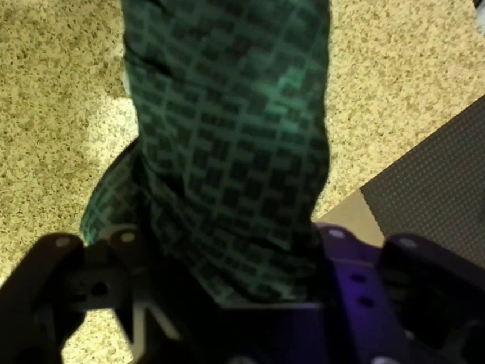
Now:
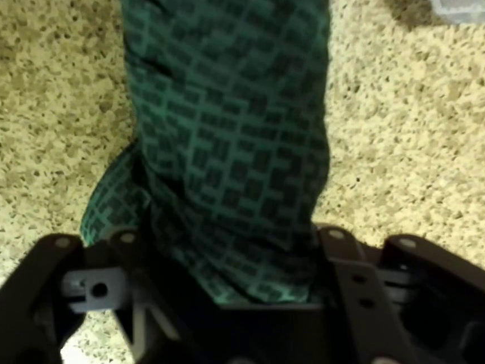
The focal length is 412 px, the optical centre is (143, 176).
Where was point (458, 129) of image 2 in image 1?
hidden
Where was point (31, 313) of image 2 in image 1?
on the gripper
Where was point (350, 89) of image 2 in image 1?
[83, 125]
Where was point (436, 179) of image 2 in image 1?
hidden
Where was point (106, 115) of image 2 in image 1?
out of view
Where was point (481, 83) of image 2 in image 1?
hidden
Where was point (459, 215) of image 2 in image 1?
hidden
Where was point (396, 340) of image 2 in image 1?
on the gripper
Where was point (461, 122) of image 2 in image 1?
hidden
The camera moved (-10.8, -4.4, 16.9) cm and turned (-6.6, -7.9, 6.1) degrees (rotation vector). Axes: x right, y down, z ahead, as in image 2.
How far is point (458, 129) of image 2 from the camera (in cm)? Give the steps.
Same point in image 1: hidden, so can't triangulate
Estimated depth ≈ 20.9 cm
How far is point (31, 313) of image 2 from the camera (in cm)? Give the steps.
Same point in image 1: it moves with the camera, so can't triangulate
Estimated depth ≈ 9.2 cm
